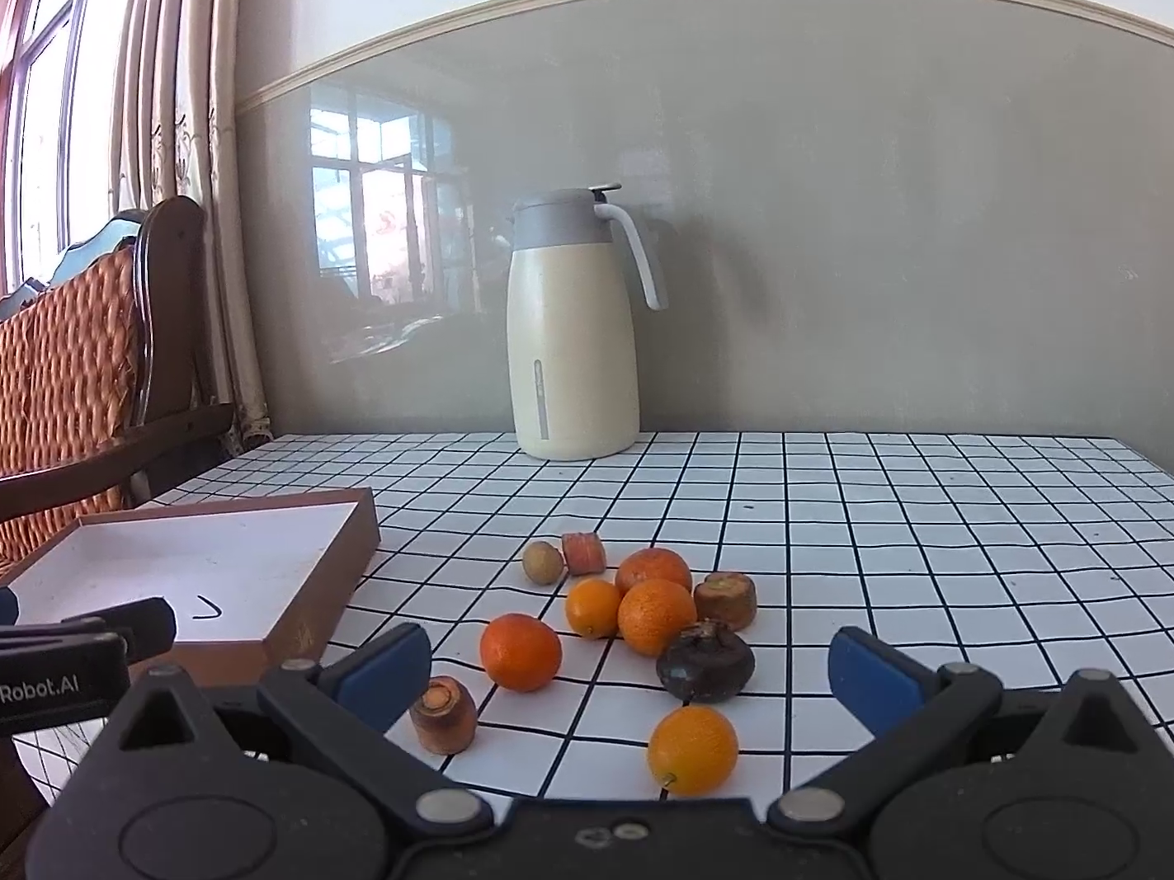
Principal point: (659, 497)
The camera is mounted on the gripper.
Input: Determine the 3D coordinates of the dark mangosteen in the camera frame, defined as x right, y down, z forward, and express them in inches.
Output: [1.3, 3.1, 10.7]
Input: Find the small longan in the camera frame (x right, y down, z forward) and report its coordinates in inches.
Output: [-2.3, 1.9, 15.2]
Input: Measured from the camera, what are the coordinates of the cream thermos jug along x right, y down, z forward? Please use inches.
Output: [-2.4, -5.8, 23.2]
